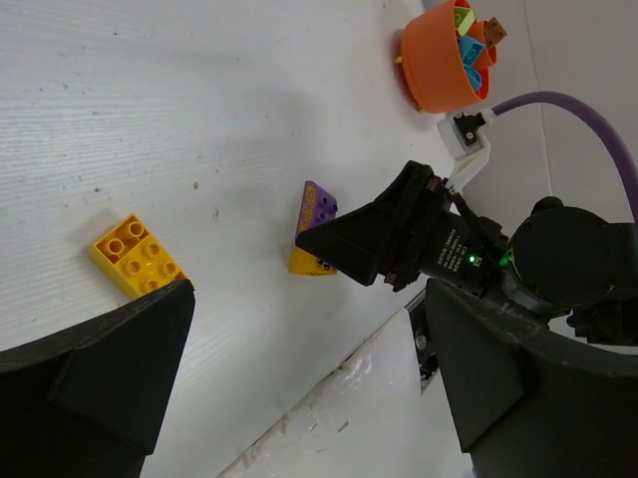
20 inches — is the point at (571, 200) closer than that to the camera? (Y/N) N
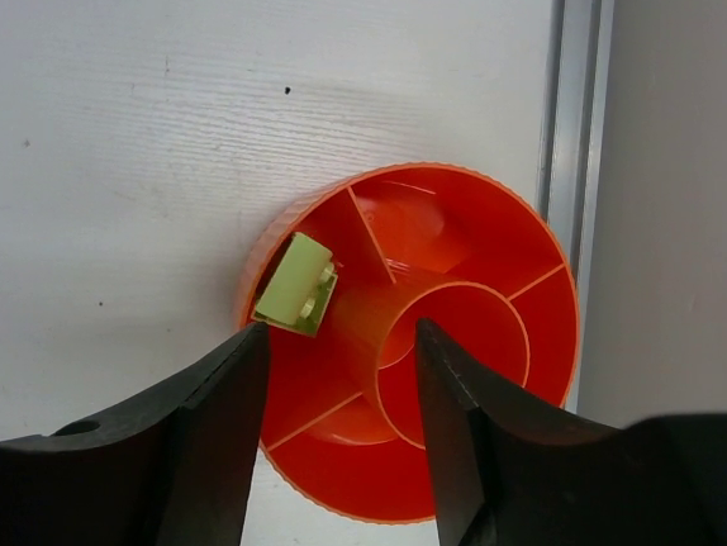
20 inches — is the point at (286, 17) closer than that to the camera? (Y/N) Y
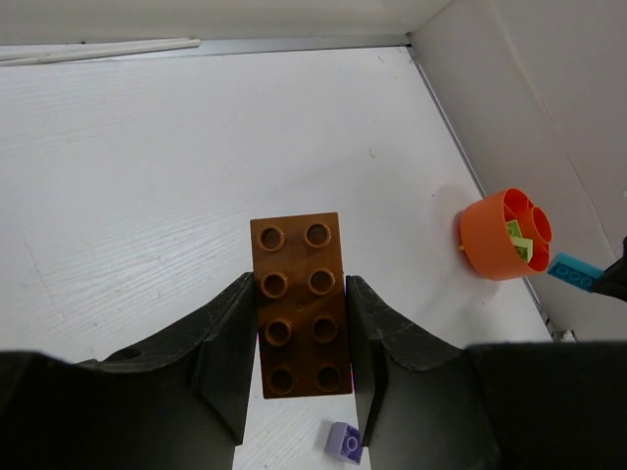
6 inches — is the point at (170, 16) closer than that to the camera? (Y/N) N
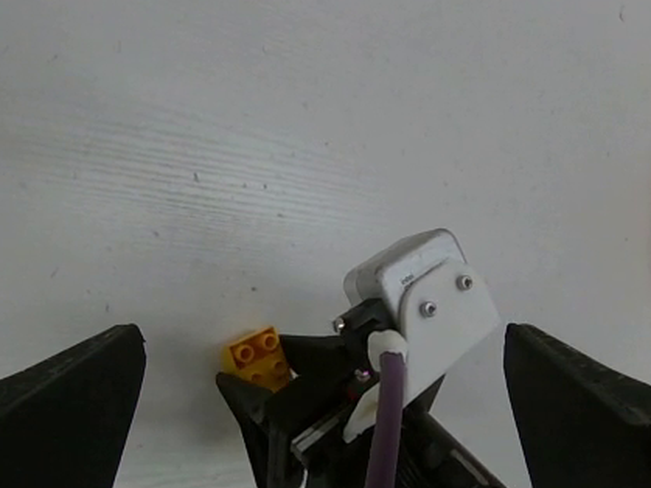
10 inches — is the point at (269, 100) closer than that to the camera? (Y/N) N
